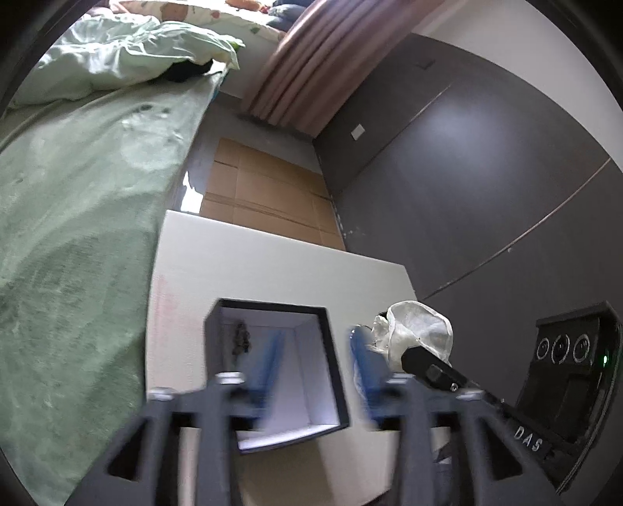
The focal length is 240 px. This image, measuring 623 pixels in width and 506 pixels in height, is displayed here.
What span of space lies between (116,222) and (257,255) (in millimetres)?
176

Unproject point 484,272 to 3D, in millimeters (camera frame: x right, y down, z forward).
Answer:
(534, 5, 613)

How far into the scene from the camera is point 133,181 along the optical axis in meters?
0.222

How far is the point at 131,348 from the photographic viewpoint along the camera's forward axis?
15.4 cm

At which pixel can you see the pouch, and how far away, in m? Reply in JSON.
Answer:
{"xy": [421, 334], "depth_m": 0.151}

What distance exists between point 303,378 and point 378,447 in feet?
0.466

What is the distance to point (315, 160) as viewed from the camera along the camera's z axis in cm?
152.6

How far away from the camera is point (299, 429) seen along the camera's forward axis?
0.193m

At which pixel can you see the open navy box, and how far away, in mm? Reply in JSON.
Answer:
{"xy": [296, 376], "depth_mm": 232}

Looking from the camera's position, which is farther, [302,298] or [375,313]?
[375,313]

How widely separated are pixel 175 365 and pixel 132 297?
77mm

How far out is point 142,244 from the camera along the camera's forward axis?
0.206 meters

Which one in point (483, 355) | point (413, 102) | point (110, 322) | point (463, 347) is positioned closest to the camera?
point (110, 322)

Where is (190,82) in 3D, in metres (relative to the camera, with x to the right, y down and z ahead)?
(-0.315, -0.483, 0.411)

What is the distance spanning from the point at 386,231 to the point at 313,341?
33.21 inches

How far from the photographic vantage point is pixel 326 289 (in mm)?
324

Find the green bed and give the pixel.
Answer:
[77, 233]

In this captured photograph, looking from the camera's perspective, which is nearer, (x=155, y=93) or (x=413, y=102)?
(x=155, y=93)

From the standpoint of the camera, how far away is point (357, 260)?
0.398 m

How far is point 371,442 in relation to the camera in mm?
232

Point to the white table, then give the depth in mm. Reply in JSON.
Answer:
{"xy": [252, 264], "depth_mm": 274}
